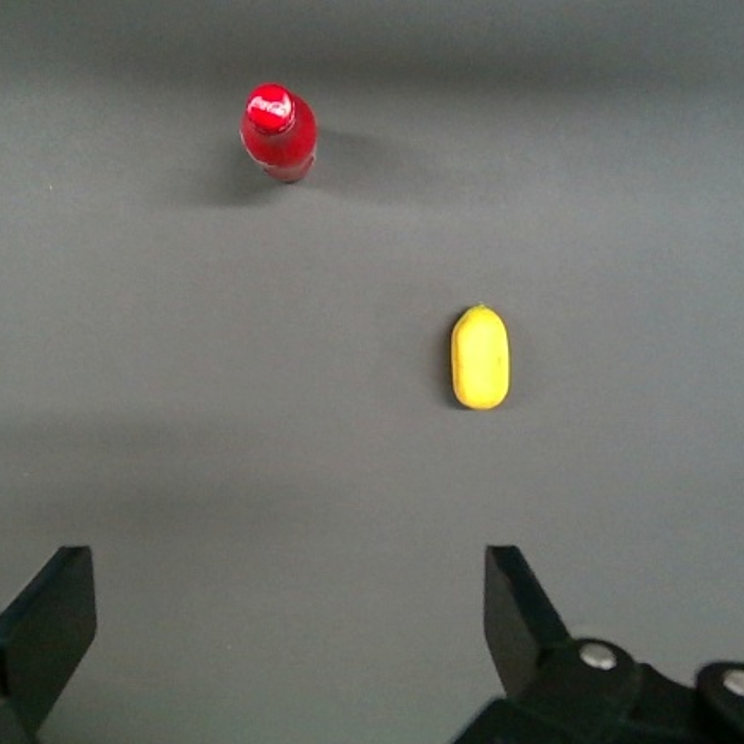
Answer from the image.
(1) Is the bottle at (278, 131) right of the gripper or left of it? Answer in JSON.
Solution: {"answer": "left"}
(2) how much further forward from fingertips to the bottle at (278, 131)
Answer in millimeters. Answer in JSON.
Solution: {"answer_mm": 254}
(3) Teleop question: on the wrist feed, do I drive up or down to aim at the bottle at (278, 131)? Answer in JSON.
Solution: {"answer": "up"}
